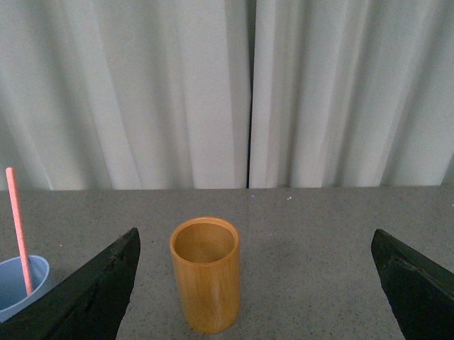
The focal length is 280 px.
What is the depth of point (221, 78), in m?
0.521
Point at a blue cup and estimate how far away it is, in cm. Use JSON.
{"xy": [22, 283], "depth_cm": 35.8}
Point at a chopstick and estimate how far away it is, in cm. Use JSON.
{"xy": [18, 226], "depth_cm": 32.8}
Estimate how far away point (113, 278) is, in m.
0.080
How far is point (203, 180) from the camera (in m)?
0.657
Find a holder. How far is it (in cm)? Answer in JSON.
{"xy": [206, 273], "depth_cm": 30.0}
